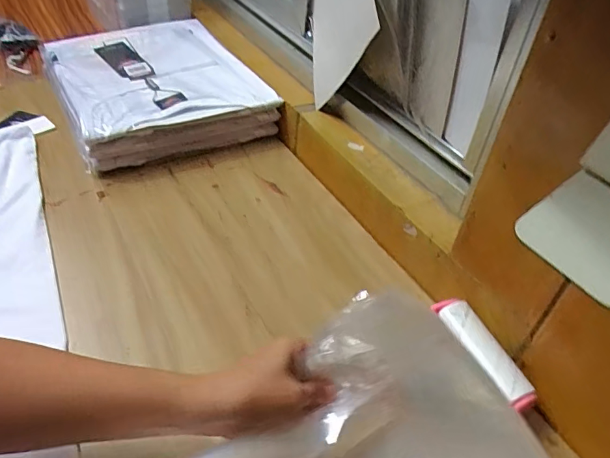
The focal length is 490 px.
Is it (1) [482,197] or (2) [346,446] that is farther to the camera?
(1) [482,197]

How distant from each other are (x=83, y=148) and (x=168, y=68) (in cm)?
19.6

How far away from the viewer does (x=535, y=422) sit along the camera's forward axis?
423 mm

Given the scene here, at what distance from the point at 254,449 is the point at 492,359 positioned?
222mm

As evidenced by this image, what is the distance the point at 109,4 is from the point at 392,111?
2.307 ft

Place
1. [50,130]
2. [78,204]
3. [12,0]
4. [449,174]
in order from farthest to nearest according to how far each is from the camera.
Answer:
1. [12,0]
2. [50,130]
3. [78,204]
4. [449,174]

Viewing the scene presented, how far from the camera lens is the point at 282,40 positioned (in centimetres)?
82.2

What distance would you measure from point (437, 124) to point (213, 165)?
301 mm

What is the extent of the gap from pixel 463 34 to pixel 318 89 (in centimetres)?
30.5

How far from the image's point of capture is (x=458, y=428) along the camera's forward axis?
0.363 m

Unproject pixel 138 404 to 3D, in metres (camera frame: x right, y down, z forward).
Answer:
(-0.110, 0.116, 0.322)

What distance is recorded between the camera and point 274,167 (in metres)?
0.659

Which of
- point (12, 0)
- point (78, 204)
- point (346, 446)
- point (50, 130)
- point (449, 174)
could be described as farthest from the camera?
point (12, 0)

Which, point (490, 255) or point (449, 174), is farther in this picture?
point (449, 174)

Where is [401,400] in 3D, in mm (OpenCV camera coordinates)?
(74, 132, 373)

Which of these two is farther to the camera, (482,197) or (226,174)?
(226,174)

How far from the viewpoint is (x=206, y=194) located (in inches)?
24.14

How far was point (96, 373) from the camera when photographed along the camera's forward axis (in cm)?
32.8

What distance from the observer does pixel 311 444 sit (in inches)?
13.55

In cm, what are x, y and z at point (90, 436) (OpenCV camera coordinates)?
(-14.4, 13.9, 32.8)

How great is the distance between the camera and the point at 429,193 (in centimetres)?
53.6

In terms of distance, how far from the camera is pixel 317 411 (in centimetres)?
36.3

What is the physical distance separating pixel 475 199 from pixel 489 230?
0.098 feet
